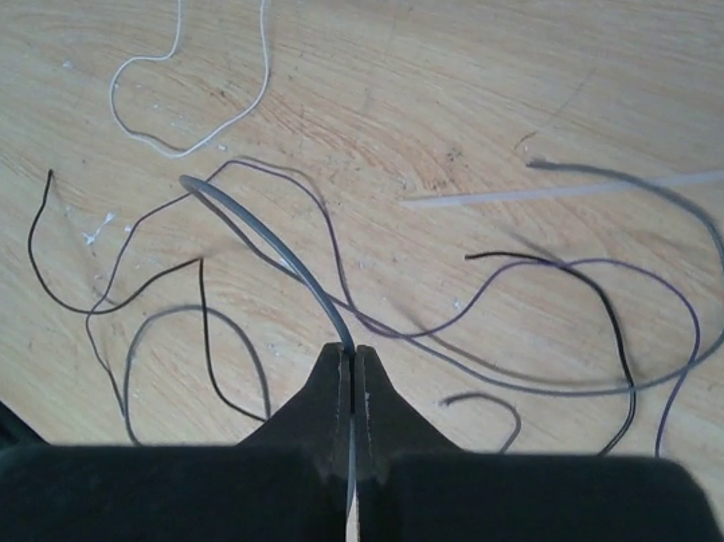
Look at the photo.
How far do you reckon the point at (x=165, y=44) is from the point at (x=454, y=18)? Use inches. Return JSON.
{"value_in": 9.4}
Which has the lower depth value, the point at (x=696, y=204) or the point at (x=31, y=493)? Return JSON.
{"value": "point at (x=31, y=493)"}
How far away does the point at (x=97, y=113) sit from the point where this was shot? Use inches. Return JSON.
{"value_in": 18.0}
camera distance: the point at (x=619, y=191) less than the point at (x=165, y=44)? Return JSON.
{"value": true}
